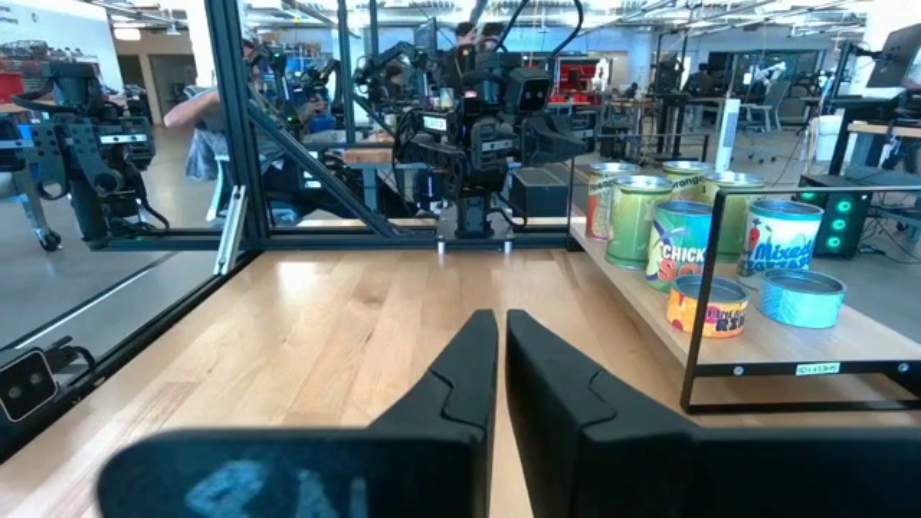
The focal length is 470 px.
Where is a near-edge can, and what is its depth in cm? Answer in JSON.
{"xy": [641, 192], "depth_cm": 51.7}
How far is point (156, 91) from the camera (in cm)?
394.1
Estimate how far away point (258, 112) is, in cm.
71.0
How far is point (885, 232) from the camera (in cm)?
328.0
